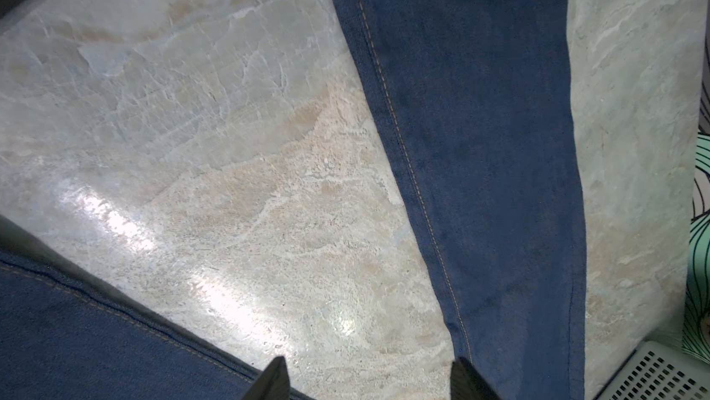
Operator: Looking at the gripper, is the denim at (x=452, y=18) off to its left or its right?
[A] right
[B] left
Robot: [A] right
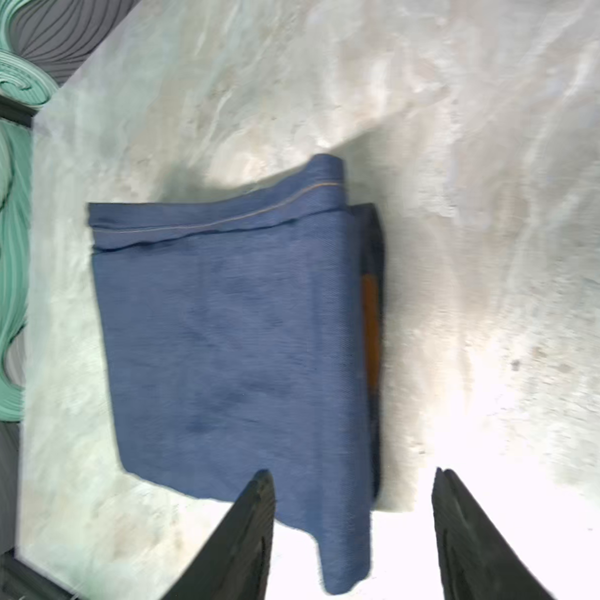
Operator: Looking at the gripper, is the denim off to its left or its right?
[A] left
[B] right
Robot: [A] left
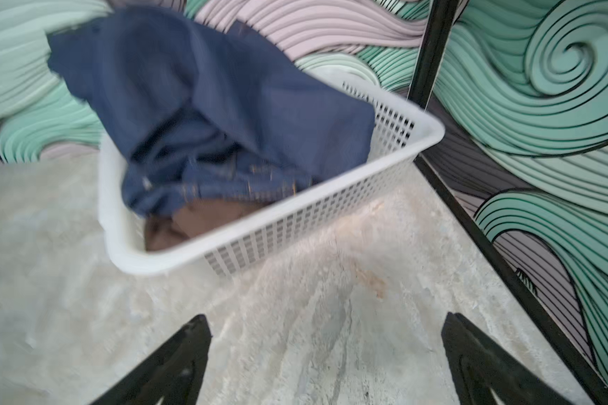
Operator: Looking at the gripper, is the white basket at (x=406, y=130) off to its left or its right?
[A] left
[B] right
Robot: [B] right
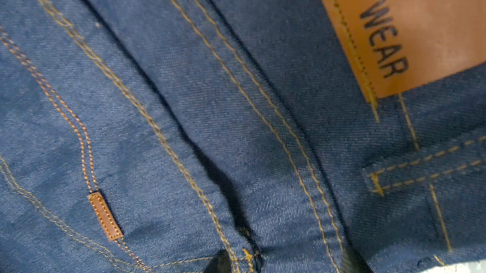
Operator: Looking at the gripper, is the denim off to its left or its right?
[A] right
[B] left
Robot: [B] left
